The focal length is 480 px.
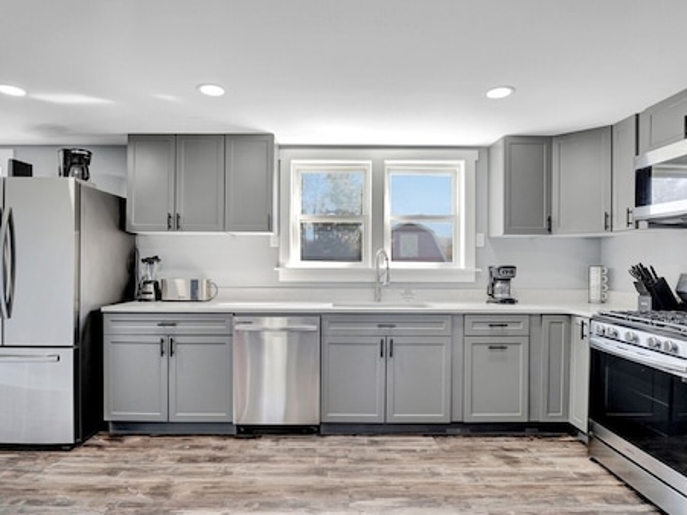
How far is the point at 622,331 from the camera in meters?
2.66

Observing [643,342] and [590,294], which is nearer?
[643,342]

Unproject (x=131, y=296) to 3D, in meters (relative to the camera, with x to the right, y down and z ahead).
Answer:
(-1.78, 0.33, 3.95)

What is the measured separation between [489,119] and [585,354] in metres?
1.71

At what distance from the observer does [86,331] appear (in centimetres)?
322

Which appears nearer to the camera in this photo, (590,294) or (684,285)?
(684,285)

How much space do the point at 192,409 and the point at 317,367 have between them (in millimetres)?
932

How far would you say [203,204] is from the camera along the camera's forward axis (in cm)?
366

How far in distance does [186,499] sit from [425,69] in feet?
8.27

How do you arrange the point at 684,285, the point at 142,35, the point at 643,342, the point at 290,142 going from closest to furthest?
the point at 142,35, the point at 643,342, the point at 684,285, the point at 290,142

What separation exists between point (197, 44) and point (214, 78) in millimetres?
395

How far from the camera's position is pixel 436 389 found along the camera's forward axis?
11.1ft

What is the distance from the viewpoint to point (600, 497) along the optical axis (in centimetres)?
252

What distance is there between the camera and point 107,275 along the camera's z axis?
3510 millimetres

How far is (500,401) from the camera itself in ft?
11.2

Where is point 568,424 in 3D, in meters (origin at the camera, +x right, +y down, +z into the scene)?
(1.63, 1.21, 3.48)

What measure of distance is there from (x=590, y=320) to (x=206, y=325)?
256cm

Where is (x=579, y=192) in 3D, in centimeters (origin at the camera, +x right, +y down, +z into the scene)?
(174, -48, 356)

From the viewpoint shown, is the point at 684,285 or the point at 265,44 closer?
the point at 265,44

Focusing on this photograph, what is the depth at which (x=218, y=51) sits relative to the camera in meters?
2.21

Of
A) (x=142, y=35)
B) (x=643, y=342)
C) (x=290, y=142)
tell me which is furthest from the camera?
(x=290, y=142)

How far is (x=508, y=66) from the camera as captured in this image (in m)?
2.39

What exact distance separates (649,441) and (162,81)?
318cm
